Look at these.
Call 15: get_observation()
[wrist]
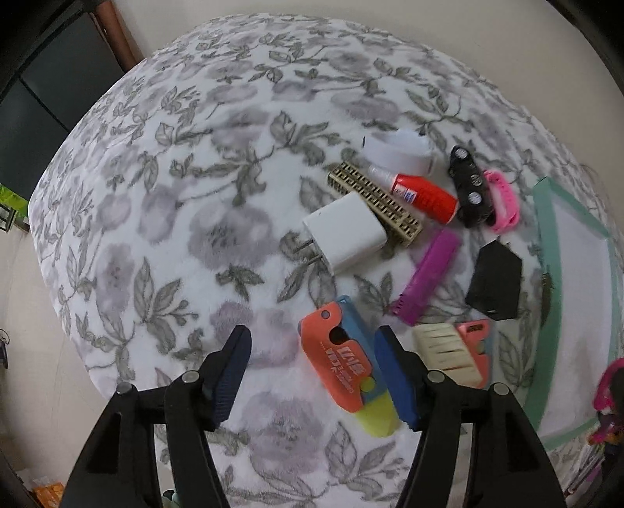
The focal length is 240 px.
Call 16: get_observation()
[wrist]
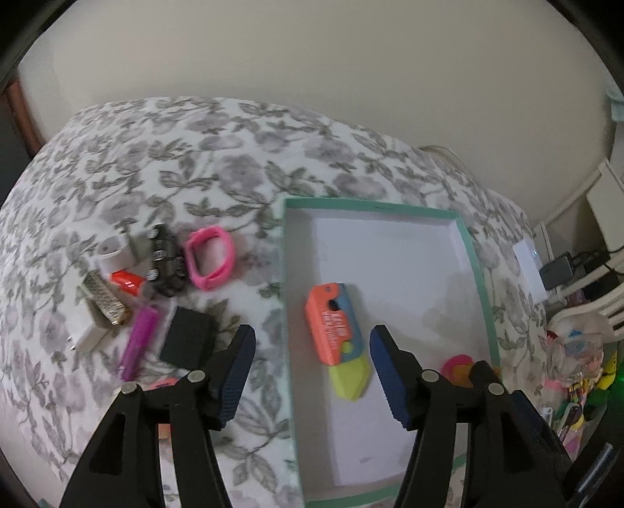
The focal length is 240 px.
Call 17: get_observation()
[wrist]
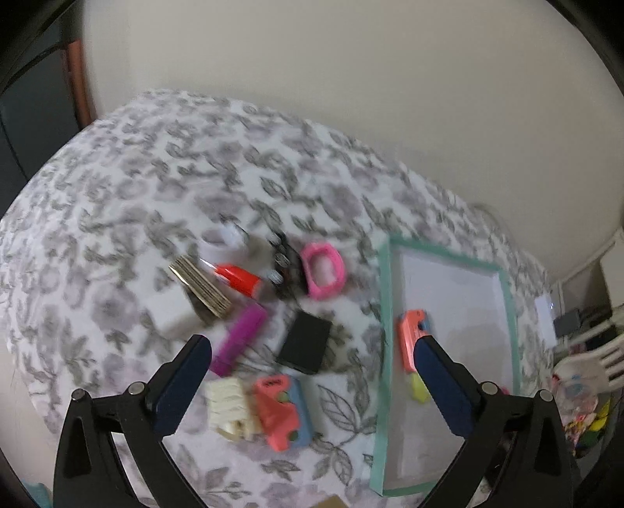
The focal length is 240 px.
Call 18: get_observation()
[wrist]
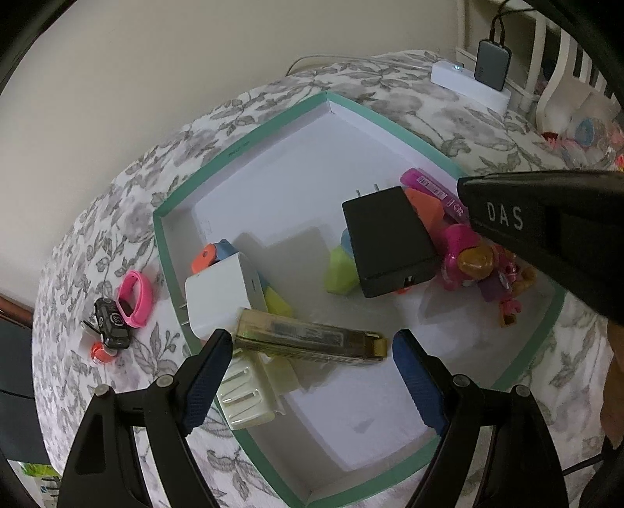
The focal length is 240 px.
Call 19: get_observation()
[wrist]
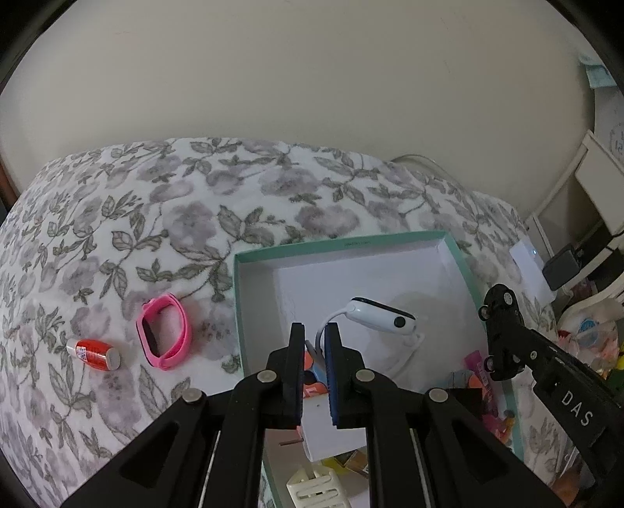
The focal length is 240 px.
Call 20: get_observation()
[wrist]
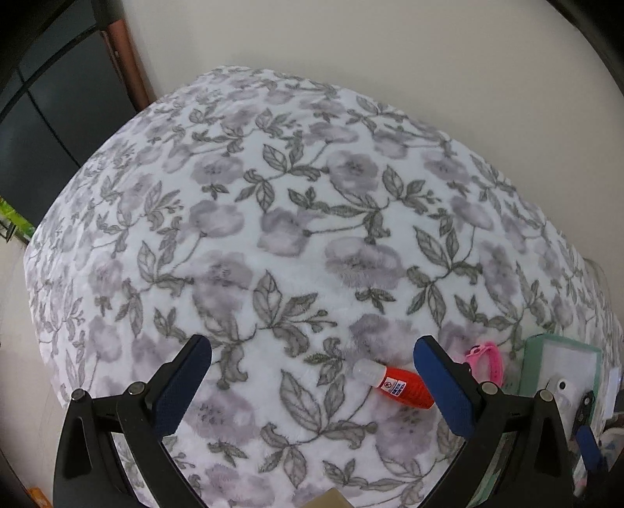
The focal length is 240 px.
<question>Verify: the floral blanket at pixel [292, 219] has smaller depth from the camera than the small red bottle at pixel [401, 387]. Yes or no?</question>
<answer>no</answer>
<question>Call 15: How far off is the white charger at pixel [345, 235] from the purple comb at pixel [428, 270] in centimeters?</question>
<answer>about 6.8 cm</answer>
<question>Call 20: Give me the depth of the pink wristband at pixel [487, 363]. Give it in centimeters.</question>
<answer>about 17.8 cm</answer>
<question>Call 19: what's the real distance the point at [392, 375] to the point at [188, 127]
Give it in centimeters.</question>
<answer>about 48.1 cm</answer>
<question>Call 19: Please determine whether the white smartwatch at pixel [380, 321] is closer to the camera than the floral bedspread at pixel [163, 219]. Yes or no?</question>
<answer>yes</answer>
